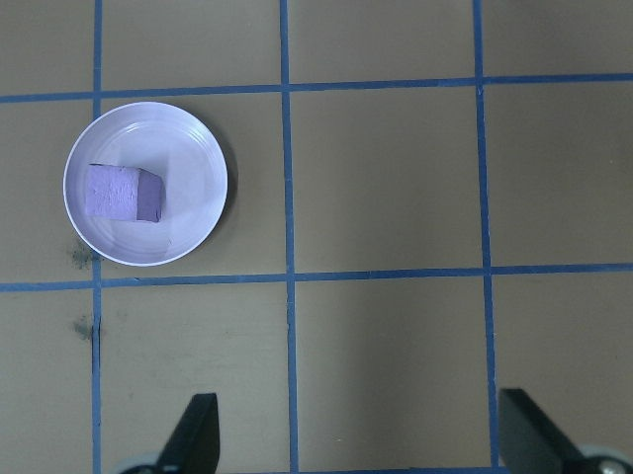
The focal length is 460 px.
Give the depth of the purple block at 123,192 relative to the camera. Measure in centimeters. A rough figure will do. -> 51 centimeters.
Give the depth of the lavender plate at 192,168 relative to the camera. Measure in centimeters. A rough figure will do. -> 57 centimeters.
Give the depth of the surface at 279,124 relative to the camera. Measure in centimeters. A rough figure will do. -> 57 centimeters.
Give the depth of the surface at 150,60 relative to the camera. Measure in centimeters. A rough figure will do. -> 58 centimeters.
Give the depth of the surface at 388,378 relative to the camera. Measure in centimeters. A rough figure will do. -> 55 centimeters.
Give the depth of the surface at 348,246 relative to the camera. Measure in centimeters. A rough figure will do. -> 56 centimeters.
